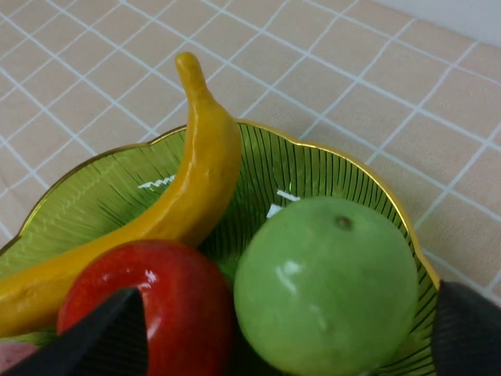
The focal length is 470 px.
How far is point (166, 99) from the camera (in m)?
0.389
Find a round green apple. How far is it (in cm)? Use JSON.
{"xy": [324, 288], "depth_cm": 17.9}
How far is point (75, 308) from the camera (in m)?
0.219
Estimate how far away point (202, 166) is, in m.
0.269
